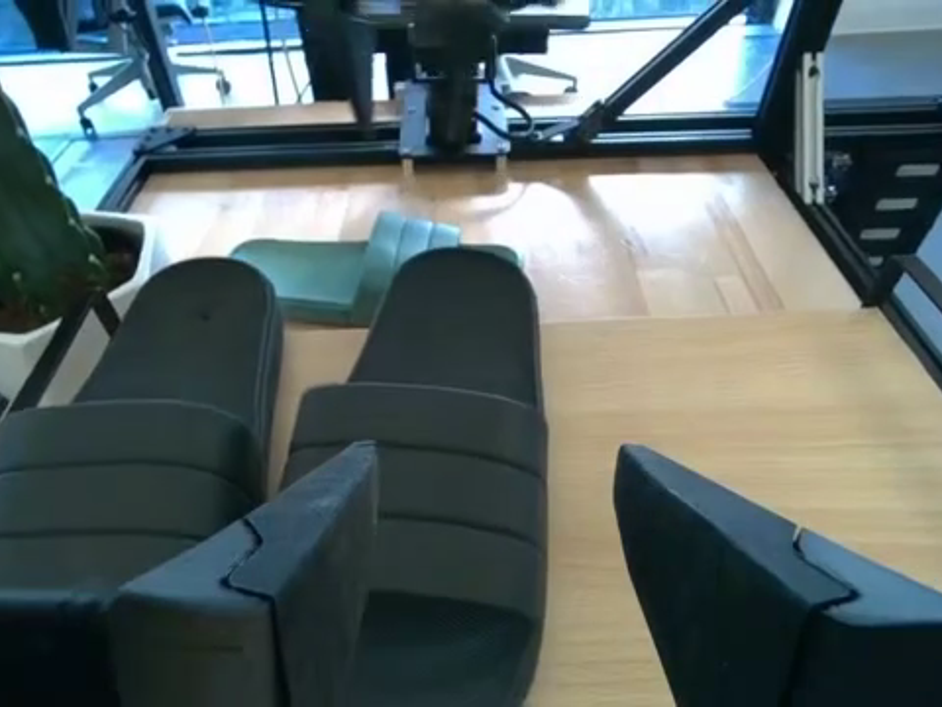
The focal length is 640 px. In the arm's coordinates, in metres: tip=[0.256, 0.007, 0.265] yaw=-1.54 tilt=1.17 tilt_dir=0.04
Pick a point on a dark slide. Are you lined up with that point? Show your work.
Dark slide: pixel (438, 395)
Going straight down, the gripper lands: below the picture
Offset right in the picture ≈ -0.012 m
Offset up in the picture ≈ 0.077 m
Picture right, in the arm's axes = (cos(yaw), sin(yaw)) = (cos(-1.54), sin(-1.54)) = (0.031, -1.000)
Picture up, in the arm's axes = (-sin(yaw), cos(yaw)) = (1.000, 0.031)
Move = offset right × picture right + offset up × picture up = -0.012 × (0.031, -1.000) + 0.077 × (1.000, 0.031) = (0.077, 0.014) m
New position = tip + move = (0.256, 0.007) + (0.077, 0.014) = (0.333, 0.021) m
Distance to move = √(0.077² + 0.014²) = 0.078 m
Lined up (within 0.02 m)? 0.078 ≥ 0.02, so no
